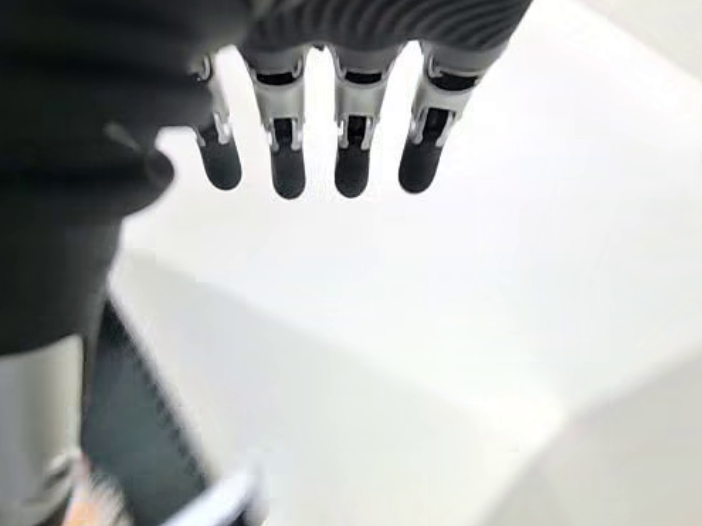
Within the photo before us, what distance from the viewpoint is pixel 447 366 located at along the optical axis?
0.799 meters

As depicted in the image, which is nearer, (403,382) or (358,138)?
(358,138)

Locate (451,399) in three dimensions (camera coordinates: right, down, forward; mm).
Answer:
(168, 230, 767)

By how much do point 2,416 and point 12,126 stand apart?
3.7 centimetres

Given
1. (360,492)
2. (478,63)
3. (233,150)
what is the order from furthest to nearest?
(360,492) → (233,150) → (478,63)

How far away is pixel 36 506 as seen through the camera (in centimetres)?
6.3

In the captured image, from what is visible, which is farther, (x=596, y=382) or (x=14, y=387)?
(x=596, y=382)

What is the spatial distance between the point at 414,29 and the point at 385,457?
690 mm

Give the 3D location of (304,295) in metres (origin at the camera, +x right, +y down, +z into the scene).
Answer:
(-0.086, 0.060, 0.811)

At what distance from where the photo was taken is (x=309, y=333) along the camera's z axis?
77.2cm

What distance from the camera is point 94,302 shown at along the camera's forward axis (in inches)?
2.36

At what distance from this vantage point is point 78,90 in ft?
0.159

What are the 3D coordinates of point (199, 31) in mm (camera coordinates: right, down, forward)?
(-19, -29, 55)

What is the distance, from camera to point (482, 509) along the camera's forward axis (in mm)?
677

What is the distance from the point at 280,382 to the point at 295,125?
0.616 metres

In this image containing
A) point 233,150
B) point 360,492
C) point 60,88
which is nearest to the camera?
point 60,88

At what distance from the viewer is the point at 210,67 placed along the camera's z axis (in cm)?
11.5

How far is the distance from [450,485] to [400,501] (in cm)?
8.3

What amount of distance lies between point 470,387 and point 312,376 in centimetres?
27.4

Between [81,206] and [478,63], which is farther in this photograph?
[478,63]

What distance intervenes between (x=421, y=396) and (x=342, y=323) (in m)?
0.180

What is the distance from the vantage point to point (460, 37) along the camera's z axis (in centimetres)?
9.5

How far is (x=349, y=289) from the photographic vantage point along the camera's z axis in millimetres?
843
